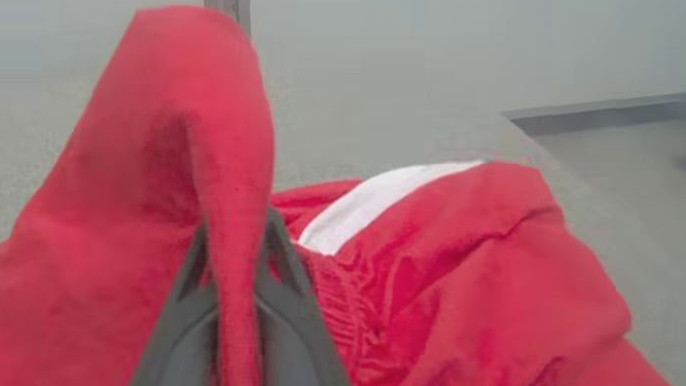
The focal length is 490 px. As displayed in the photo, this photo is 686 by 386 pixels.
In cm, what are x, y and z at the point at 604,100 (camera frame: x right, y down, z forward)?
(53.3, -19.5, 114.9)

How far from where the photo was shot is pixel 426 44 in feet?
2.953

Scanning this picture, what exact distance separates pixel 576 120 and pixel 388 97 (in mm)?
829

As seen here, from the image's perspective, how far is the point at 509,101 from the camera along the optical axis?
1050 millimetres

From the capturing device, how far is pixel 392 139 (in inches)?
15.59

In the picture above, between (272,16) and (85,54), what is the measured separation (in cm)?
29.7

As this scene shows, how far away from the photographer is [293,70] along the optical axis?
0.492 meters

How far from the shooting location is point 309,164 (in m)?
0.354

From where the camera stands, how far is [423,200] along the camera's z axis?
0.849ft

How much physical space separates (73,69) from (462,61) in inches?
26.59

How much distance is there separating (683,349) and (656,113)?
1115 mm

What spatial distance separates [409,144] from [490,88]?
67.9 centimetres

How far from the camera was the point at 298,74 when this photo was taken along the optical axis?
19.08 inches

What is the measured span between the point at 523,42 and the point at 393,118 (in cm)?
65.4

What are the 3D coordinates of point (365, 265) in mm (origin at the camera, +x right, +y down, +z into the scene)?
(9, 34, 237)

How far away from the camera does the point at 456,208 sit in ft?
0.832

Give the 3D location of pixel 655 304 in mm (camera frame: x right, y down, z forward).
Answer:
(150, 54, 277)

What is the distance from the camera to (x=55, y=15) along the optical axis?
24.73 inches
